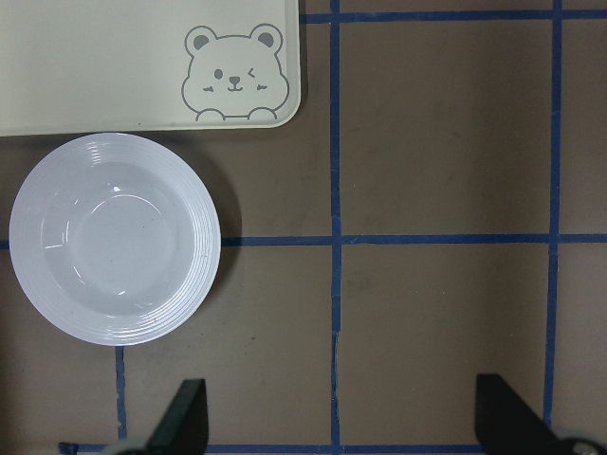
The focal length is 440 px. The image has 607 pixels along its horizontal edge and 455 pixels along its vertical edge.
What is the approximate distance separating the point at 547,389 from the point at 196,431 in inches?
19.22

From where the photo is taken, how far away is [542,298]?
1.604ft

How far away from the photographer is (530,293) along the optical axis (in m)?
0.49

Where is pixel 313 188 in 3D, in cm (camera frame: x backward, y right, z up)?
(-48.6, 0.9, 4.4)

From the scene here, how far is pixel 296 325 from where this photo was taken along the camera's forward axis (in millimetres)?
497

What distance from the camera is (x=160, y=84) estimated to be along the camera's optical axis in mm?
480

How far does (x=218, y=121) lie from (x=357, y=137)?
0.15 m

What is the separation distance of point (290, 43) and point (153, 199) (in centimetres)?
22.6

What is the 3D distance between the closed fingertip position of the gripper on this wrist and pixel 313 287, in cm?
33.3

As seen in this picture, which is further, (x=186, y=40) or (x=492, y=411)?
(x=186, y=40)

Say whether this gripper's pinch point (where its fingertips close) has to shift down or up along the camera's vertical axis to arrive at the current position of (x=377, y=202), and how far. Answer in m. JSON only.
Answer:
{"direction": "up", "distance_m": 0.085}

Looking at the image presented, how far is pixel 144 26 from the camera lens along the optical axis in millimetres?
476

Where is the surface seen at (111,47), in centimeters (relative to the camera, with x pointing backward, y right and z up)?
(-47.9, -21.1, 19.6)

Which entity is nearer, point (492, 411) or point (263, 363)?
point (492, 411)

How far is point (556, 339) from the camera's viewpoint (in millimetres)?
492

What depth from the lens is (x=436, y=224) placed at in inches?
19.14

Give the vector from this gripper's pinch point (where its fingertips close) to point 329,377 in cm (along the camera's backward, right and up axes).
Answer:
(-34.0, 1.5, -11.3)

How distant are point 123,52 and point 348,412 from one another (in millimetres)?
472

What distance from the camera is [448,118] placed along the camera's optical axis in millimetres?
478

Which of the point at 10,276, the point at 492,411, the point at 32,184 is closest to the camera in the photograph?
the point at 492,411

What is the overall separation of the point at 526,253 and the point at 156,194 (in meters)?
0.41

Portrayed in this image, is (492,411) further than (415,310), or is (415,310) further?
(415,310)

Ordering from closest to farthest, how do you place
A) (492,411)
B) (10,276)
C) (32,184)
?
(492,411), (32,184), (10,276)

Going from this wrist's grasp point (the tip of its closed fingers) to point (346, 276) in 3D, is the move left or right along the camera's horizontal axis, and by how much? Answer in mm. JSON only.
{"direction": "right", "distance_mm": 34}

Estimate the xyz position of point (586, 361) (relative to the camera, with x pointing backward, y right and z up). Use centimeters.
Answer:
(-49.2, 31.5, -15.1)

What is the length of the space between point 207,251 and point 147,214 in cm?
8.5

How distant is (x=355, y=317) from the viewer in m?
0.49
